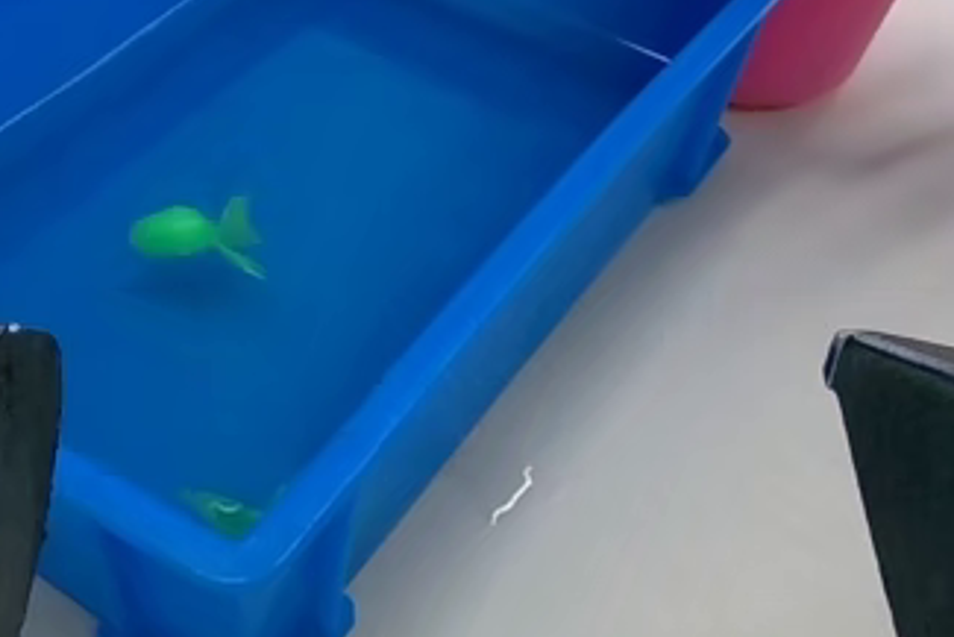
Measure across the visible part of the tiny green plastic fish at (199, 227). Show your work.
True span ≈ 2.9 cm
Edges: (142, 217), (258, 239)
Span in the image = sqrt((258 - 142)^2 + (239 - 217)^2) = 118 px
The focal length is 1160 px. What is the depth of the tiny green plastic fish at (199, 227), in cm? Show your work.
Depth = focal length * true span / span in the image = 1160 * 2.9 / 118 = 28.5 cm
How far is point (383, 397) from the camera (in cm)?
18.7
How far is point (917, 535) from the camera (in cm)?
8.2
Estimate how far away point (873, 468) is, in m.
0.089
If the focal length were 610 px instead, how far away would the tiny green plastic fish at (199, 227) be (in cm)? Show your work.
Depth = focal length * true span / span in the image = 610 * 2.9 / 118 = 15.0 cm
